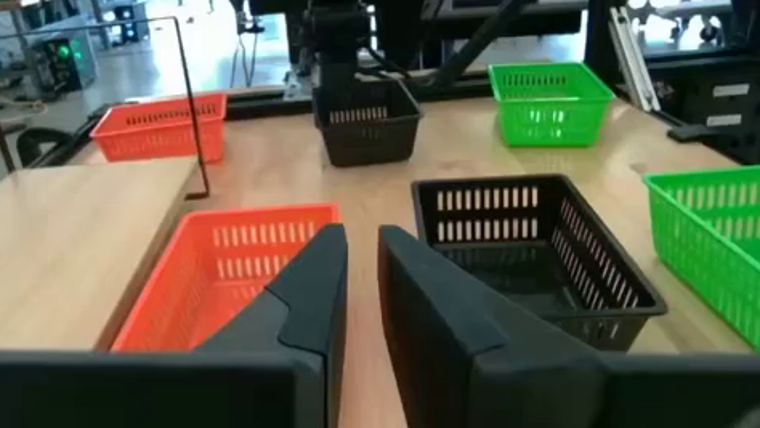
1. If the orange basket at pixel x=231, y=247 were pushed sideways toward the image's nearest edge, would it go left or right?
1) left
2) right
1) left
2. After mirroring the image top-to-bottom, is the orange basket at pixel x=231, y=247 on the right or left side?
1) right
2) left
2) left
